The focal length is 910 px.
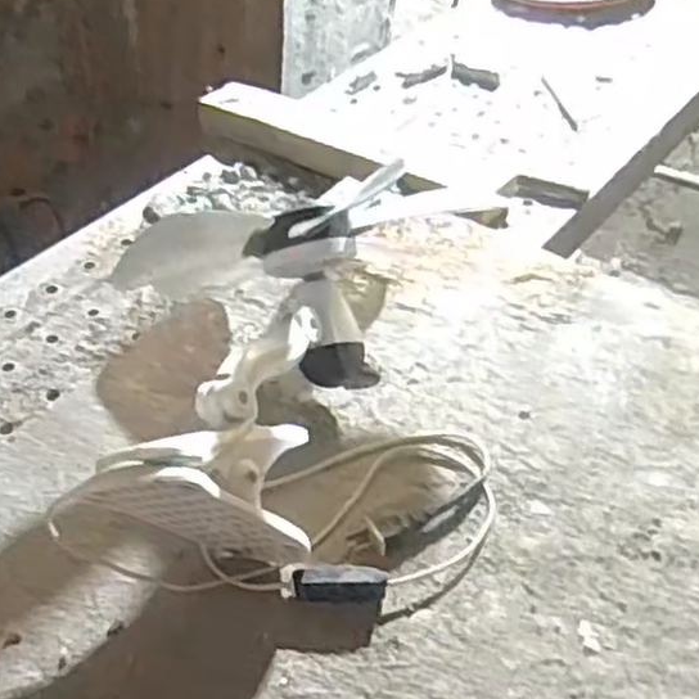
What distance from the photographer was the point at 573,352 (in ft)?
2.546

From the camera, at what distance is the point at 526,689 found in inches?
21.36

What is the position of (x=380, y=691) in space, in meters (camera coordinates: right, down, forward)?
(0.018, 0.205, 0.535)

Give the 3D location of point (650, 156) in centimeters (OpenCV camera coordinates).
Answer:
(35.1, -22.4, 110.7)

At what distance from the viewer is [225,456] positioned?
52.5 cm

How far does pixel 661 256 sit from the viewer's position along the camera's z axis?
2.492m

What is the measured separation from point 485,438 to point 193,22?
42.64 inches

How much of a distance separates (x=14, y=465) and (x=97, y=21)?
1056 millimetres

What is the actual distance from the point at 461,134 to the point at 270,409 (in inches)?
22.05

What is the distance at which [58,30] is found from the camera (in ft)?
4.746

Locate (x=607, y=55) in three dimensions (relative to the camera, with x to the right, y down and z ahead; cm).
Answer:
(34.2, -39.1, 126.9)

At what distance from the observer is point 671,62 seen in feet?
4.041

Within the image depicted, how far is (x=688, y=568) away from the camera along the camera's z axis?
2.016 feet

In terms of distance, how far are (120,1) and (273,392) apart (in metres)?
1.045

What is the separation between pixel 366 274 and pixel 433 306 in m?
0.073

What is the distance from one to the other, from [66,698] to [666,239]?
2.245 meters

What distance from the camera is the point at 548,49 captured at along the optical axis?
4.228 ft

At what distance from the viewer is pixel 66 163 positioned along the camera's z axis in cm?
156.4
